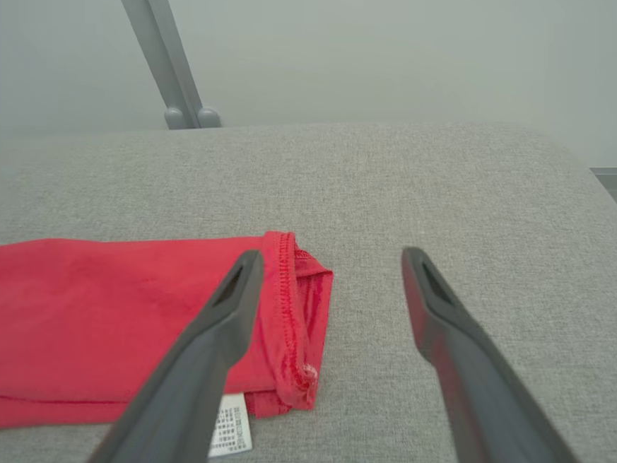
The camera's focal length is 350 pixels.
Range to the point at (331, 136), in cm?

37.6cm.

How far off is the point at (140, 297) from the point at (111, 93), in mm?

617mm.

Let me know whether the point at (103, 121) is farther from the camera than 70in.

No.

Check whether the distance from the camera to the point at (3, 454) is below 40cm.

Yes.

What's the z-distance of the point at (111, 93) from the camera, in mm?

677mm.

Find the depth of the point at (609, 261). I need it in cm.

25.1cm.

